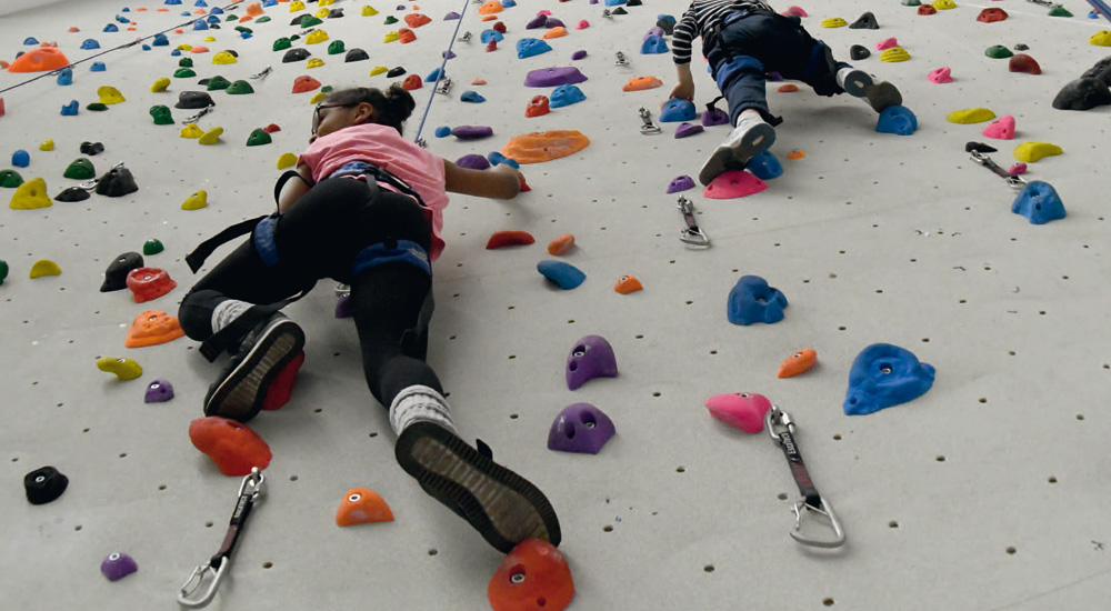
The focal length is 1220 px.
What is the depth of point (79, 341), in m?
2.29
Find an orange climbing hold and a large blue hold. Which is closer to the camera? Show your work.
Orange climbing hold: pixel (544, 146), depth ≈ 304.5 cm
Large blue hold: pixel (886, 379), depth ≈ 189.1 cm
Depths: 189.1 < 304.5
Closer to the camera: large blue hold
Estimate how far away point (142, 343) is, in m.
2.25
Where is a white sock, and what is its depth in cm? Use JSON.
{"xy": [420, 409], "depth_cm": 174.4}
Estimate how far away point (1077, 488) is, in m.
1.66
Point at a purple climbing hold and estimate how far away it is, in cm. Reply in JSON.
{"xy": [580, 430], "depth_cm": 184.3}
